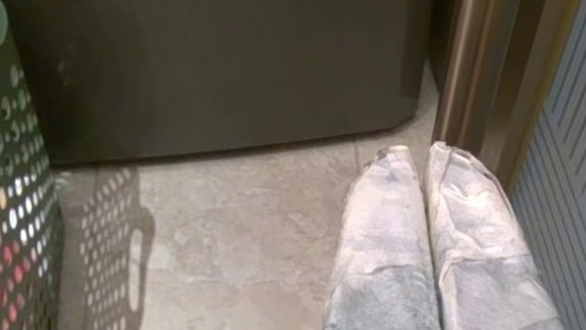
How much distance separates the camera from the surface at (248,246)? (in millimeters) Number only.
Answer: 866
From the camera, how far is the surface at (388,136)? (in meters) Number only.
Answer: 0.955
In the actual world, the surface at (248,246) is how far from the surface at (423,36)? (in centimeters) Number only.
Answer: 31.9
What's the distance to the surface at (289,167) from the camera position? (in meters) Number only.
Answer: 0.937
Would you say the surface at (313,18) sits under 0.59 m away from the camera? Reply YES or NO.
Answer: NO
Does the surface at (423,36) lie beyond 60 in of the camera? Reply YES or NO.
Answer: NO
